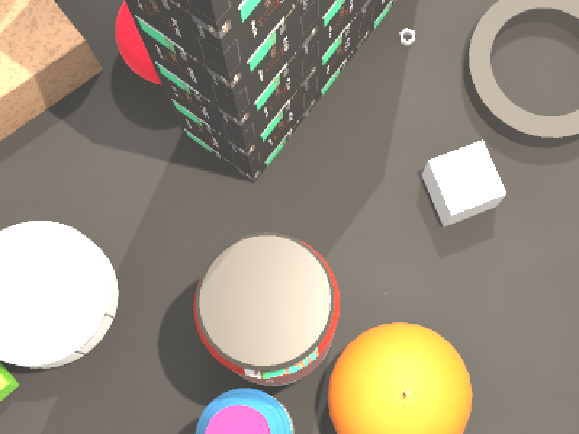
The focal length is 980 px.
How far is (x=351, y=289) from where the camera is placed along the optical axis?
2.037ft

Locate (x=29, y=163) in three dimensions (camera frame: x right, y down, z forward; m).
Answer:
(-0.164, -0.034, 0.642)

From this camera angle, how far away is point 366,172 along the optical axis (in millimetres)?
636

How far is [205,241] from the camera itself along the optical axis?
24.77 inches

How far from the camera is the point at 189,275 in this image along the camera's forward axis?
24.61 inches

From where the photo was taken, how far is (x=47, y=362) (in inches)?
23.01

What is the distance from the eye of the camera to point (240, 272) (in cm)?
49.1

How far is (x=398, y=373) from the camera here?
53.5 cm

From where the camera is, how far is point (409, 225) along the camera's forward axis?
628 mm

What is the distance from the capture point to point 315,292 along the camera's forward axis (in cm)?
48.8
